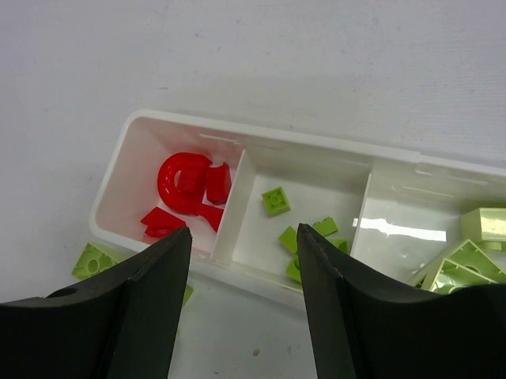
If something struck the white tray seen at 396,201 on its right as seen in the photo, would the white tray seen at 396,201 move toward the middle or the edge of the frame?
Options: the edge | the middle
the middle
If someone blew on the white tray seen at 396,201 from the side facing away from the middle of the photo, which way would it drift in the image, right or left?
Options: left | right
left
